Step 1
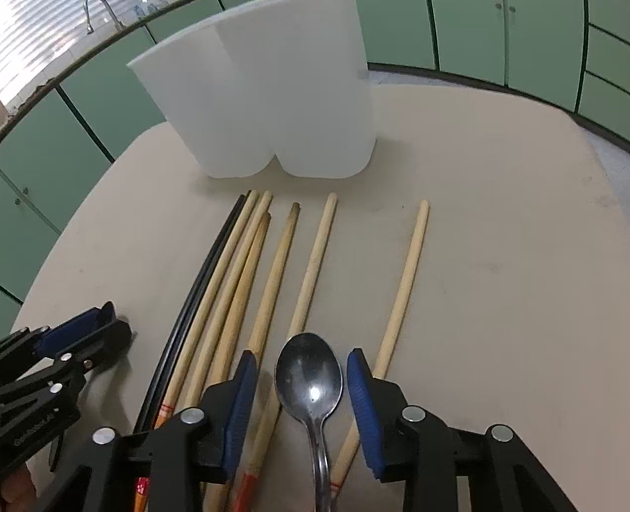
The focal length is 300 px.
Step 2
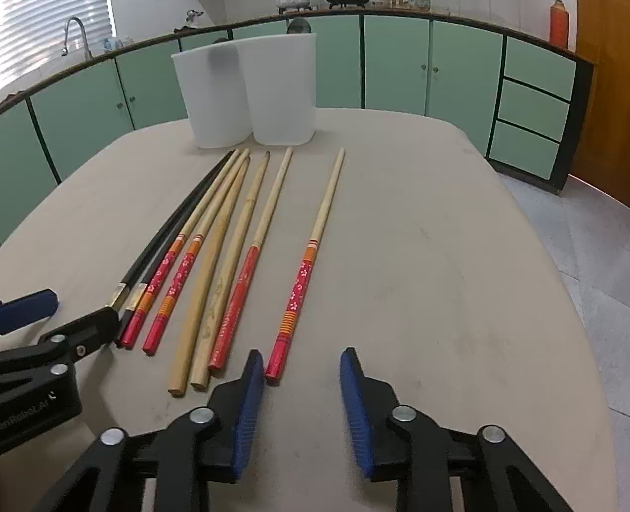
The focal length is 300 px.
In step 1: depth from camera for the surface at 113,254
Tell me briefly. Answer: Somewhere near 23.5 cm.
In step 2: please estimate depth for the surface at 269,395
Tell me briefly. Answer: Roughly 11.6 cm.
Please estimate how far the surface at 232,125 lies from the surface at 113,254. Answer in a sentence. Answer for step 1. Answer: I get 16.1 cm.
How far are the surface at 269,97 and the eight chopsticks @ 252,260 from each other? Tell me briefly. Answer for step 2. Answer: Somewhere around 19.0 cm.
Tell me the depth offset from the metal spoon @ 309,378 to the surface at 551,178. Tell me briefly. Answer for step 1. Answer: About 4.8 cm further away.
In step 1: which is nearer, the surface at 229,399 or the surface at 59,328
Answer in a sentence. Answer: The surface at 229,399 is nearer.
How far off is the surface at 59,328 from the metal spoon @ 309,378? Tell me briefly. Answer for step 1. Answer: 16.1 cm
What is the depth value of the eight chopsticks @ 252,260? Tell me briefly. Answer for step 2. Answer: 17.4 cm or so.
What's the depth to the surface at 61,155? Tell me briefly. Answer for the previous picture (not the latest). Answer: Around 93.9 cm.
